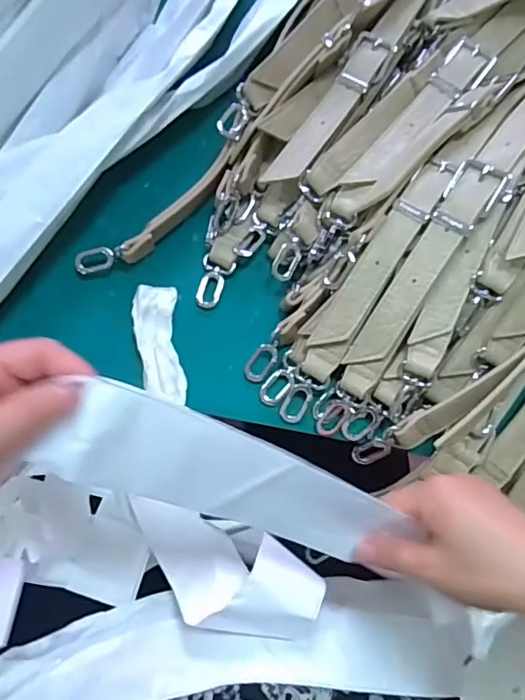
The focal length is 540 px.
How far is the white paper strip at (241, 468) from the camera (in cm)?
30.5
